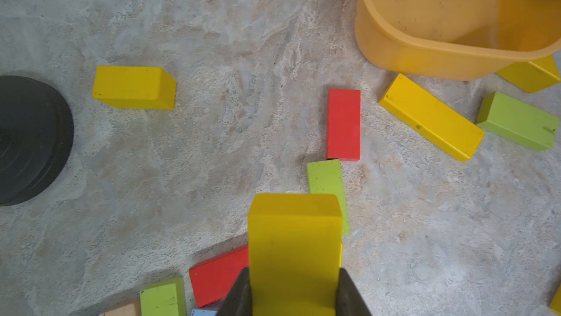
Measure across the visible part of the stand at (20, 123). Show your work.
Actual size ≈ 10.4 cm
Opposite edges: (20, 76), (20, 202)
Size in the image = 202 − 76 = 126 px
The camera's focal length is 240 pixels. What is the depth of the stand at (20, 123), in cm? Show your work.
Depth = focal length × actual size / size in the image = 240 × 10.4 / 126 = 19.8 cm
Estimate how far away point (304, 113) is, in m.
0.22
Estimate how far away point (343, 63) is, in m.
0.23
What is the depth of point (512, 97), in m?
0.22
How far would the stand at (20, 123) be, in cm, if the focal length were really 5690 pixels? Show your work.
Depth = focal length × actual size / size in the image = 5690 × 10.4 / 126 = 469.7 cm
